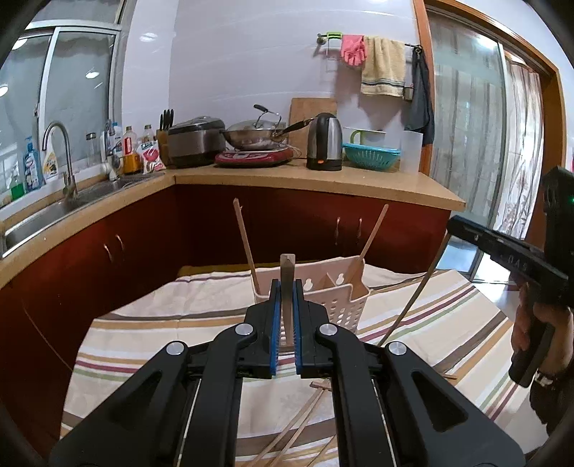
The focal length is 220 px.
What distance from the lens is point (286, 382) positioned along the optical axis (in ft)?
0.947

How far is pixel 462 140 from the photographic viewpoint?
1.084 meters

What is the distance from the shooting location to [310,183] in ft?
2.293

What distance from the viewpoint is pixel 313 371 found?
0.201 ft

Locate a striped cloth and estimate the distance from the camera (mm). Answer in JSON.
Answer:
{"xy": [172, 323], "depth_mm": 381}

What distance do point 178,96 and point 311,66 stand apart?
0.950m

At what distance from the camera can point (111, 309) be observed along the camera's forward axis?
21.11 inches

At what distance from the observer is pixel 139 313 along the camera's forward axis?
15.65 inches

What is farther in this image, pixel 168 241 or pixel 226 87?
pixel 226 87

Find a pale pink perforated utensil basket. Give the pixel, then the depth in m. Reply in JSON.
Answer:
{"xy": [341, 298], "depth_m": 0.306}

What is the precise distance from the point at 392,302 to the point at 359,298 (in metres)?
0.183

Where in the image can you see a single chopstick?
(288, 273)

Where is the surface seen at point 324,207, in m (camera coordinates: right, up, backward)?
(0.123, 0.083, -0.727)

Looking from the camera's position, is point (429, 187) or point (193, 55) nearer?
point (429, 187)

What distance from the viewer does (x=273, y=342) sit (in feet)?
0.234

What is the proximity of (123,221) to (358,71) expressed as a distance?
1309mm

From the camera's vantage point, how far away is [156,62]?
39.80 inches

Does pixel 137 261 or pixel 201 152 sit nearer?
pixel 137 261

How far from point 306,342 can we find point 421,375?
4.1 centimetres

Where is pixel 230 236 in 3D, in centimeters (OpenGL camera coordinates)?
(-23.1, -1.6, -88.4)
